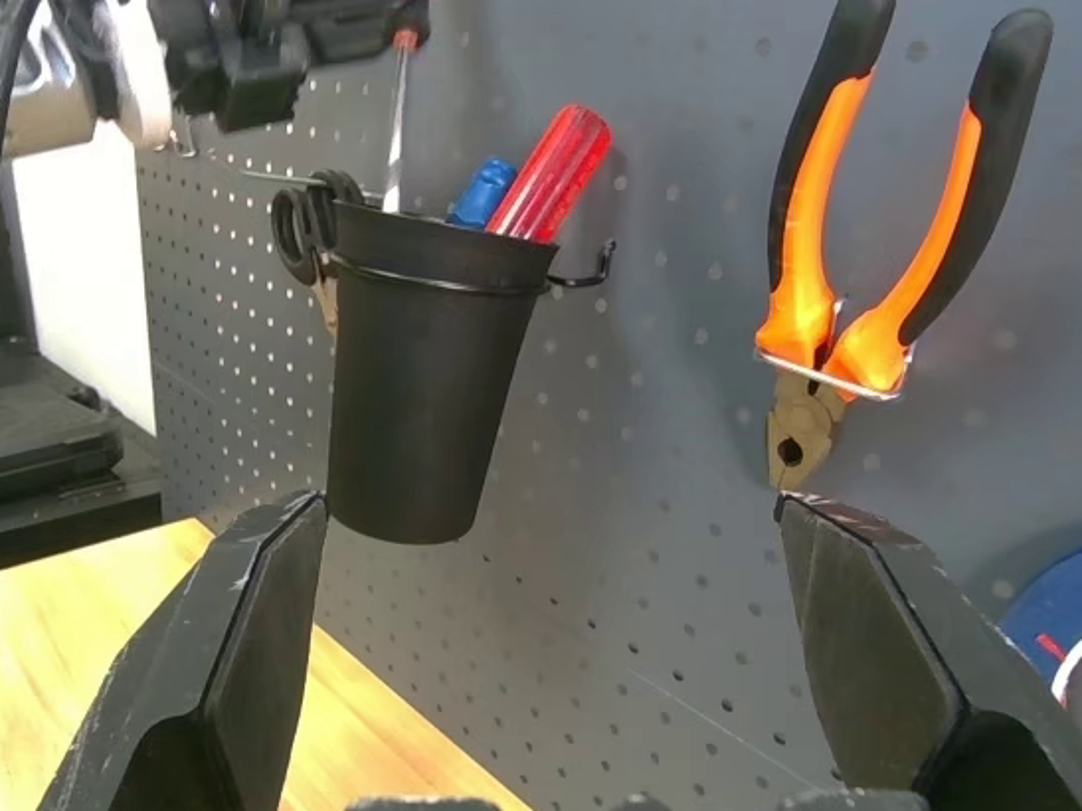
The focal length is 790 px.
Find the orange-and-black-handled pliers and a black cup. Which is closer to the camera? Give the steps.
Orange-and-black-handled pliers: at (827, 370), depth: about 23.7 cm
Black cup: at (436, 297), depth: about 26.1 cm
Compare the depths: 23.7 < 26.1
Closer to the camera: orange-and-black-handled pliers
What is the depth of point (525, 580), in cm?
39.8
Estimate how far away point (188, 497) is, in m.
0.685
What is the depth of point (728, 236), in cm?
28.2
